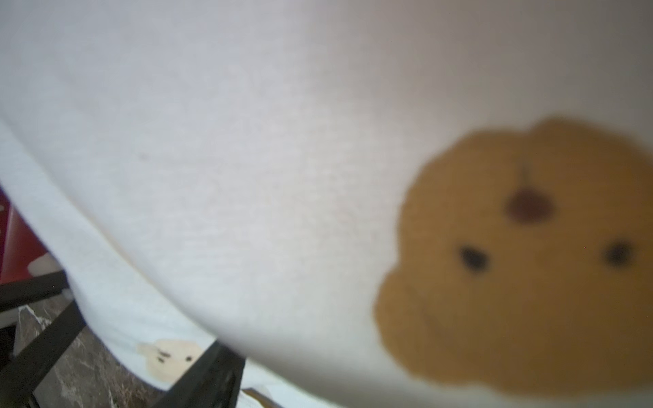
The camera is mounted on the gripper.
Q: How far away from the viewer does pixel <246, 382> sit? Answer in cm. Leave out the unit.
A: 12.0
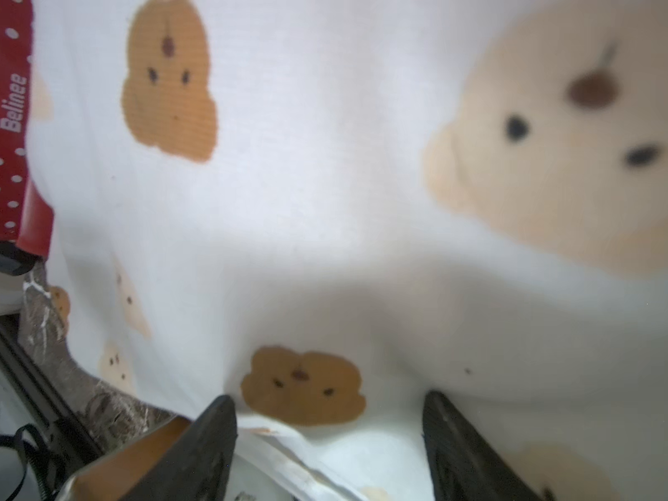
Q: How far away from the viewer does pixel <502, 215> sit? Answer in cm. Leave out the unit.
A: 4.9
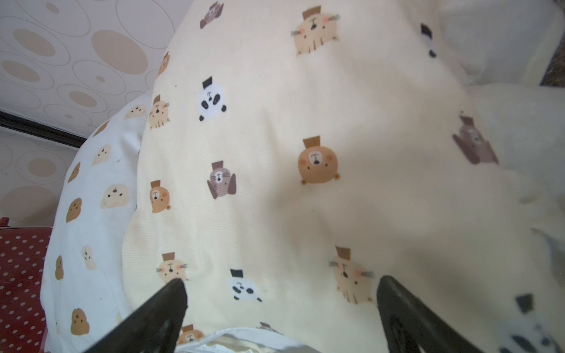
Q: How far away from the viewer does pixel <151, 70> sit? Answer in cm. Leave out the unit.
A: 51.2
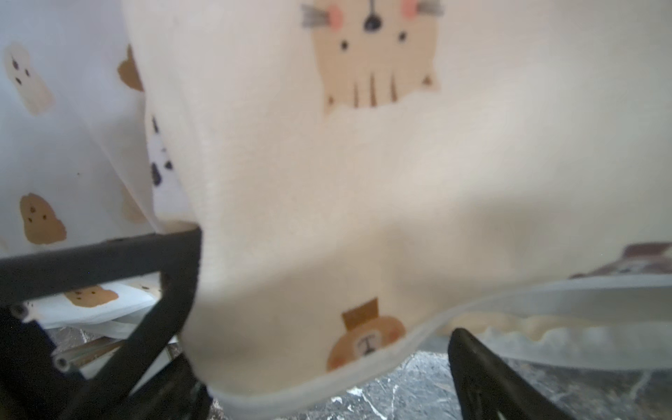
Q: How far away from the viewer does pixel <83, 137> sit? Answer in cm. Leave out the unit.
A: 13.4
